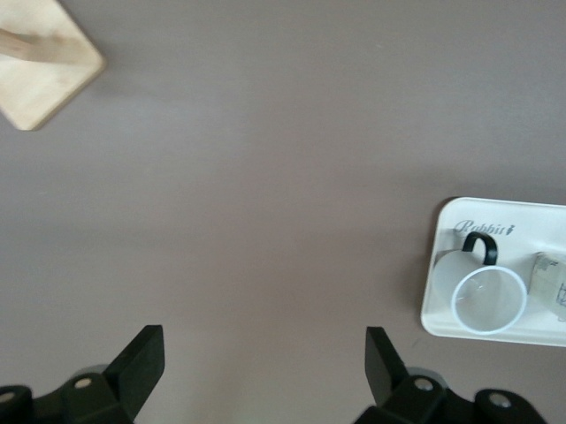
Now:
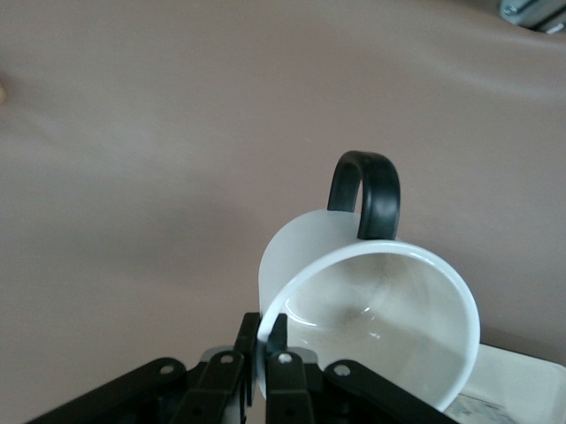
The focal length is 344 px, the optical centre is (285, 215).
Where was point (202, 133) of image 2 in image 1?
[281, 60]
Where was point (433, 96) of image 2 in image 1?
out of view
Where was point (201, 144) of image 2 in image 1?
[282, 70]
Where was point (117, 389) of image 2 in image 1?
on the gripper
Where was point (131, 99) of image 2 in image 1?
[212, 40]
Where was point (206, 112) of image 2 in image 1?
[281, 39]
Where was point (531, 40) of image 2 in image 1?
out of view
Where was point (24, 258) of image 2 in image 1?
[152, 199]
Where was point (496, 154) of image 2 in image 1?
out of view
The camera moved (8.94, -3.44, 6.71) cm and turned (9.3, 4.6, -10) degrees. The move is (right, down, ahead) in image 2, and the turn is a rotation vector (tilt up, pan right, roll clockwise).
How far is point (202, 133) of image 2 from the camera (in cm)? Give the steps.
Match in image 1: (281, 60)
Lens distortion: small
With the camera's turn undone = (281, 60) rotated by (-9.3, -4.6, 10) degrees = (275, 122)
Disparity in x = 275 - 202 = 73 px
Pixels from centre = 275 - 285 = -10 px
Depth = (focal length × move right - pixels from centre × move ahead) / disparity = (344 × 8.94 - (-10) × 6.71) / 73 = (3075.36 - (-67.1)) / 73 = 3142.46 / 73 = 43.0 cm
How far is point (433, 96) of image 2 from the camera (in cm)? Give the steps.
Match in image 1: out of view, so can't triangulate
Depth ≈ 42.9 cm
